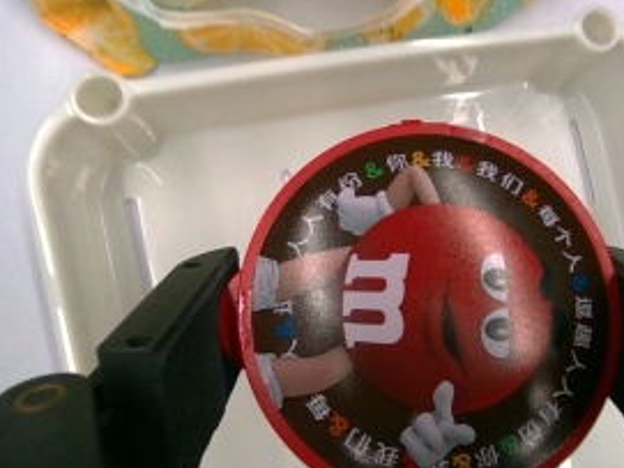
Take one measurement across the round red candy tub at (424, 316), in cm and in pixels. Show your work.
Actual span ~ 6.2 cm
Opposite edges: (240, 316), (618, 316)
Apparent span = 618 - 240 = 378 px
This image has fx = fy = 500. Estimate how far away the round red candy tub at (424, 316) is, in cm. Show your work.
Depth = focal length * actual span / apparent span = 500 * 6.2 / 378 = 8.2 cm
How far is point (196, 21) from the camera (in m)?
0.157
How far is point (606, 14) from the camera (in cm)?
16.7
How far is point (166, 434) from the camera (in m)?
0.066
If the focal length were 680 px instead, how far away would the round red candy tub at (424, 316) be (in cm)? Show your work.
Depth = focal length * actual span / apparent span = 680 * 6.2 / 378 = 11.2 cm
